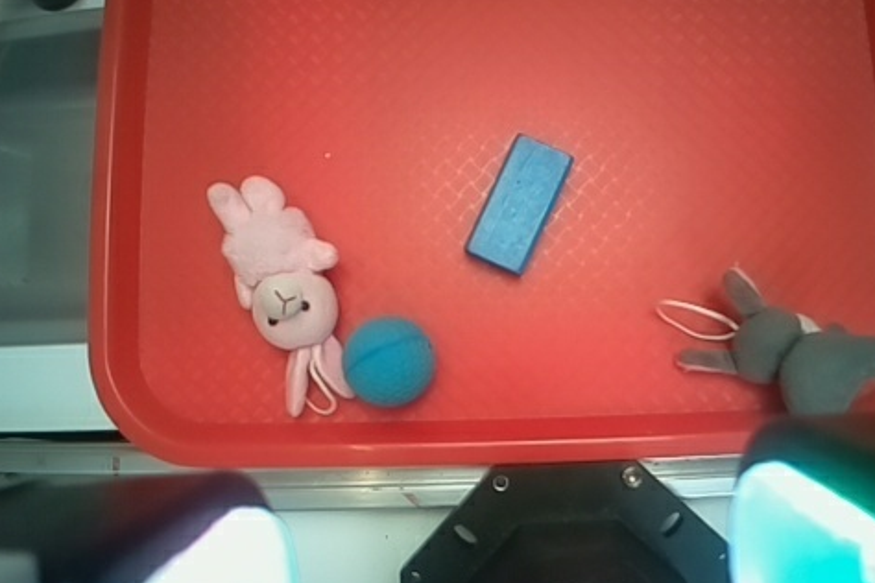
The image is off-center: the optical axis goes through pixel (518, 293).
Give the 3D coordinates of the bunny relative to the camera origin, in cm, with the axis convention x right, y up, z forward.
(-10.0, 0.5, 25.8)
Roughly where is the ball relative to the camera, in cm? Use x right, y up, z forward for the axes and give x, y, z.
(-5.2, -2.9, 25.0)
